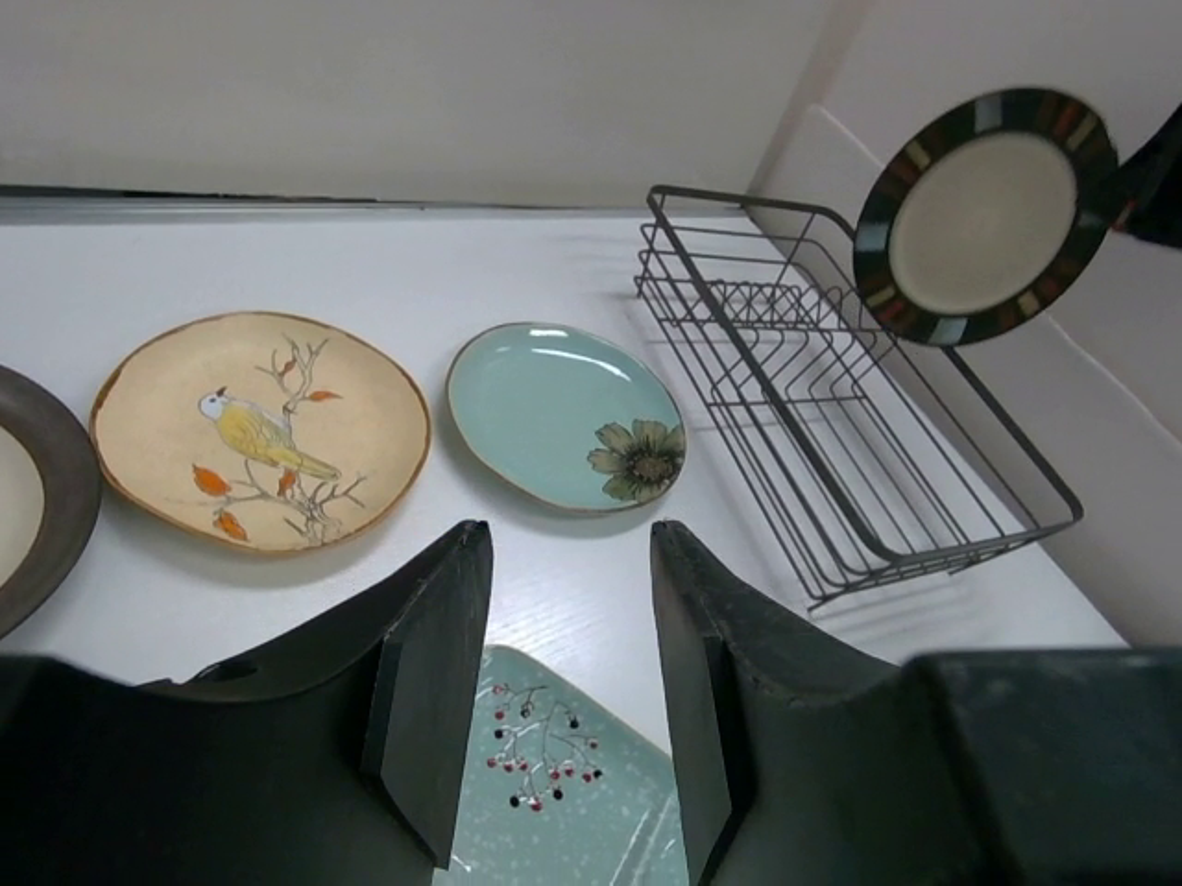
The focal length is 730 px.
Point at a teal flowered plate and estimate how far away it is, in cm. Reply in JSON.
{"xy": [564, 414], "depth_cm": 58.4}
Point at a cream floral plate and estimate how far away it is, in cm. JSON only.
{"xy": [265, 432], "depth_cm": 46.9}
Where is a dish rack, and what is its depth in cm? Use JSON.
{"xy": [859, 432], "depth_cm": 72.7}
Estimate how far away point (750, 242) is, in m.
0.909
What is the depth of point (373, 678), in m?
0.074
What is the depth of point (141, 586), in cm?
39.0
